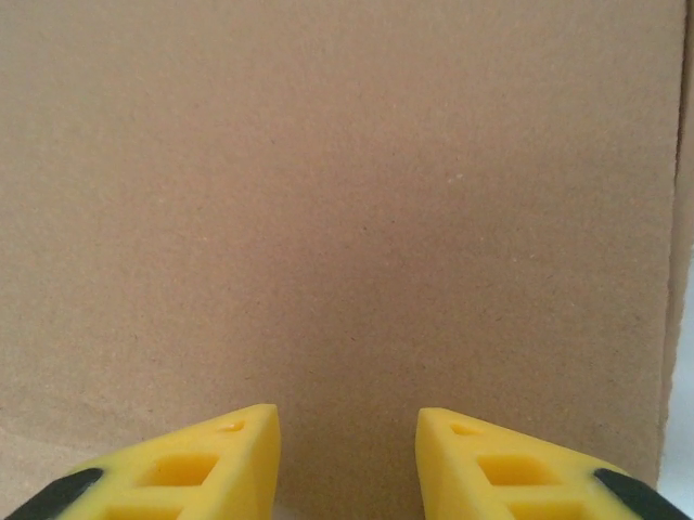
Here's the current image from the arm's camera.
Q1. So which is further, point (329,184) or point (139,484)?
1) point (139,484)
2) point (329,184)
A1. 2) point (329,184)

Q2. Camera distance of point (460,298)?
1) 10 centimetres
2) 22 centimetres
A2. 1) 10 centimetres

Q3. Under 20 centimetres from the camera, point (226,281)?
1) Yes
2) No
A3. 1) Yes

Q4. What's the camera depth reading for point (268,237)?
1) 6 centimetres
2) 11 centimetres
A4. 2) 11 centimetres

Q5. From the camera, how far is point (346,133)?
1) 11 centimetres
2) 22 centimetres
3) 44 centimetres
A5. 1) 11 centimetres

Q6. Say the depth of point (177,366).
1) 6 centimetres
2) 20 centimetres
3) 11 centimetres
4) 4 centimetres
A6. 3) 11 centimetres

